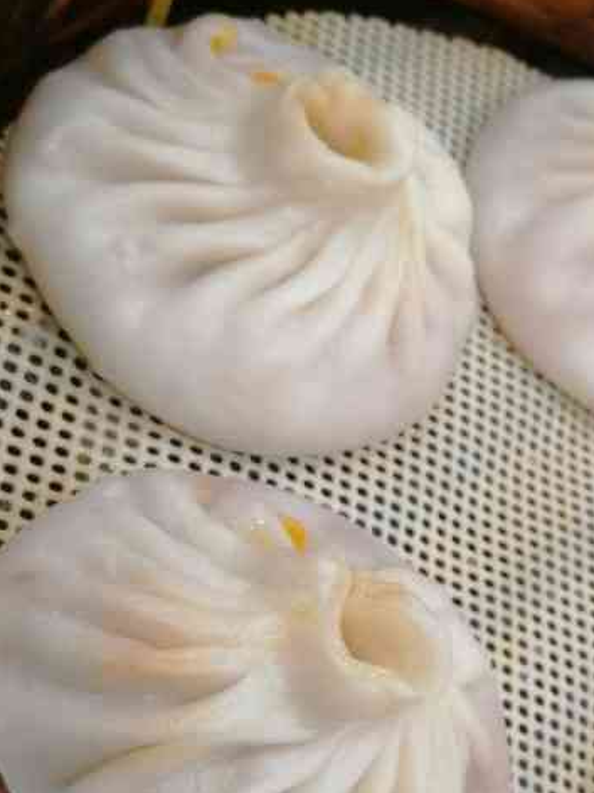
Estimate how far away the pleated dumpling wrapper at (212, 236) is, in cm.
14.9
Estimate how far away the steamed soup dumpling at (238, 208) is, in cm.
14.9
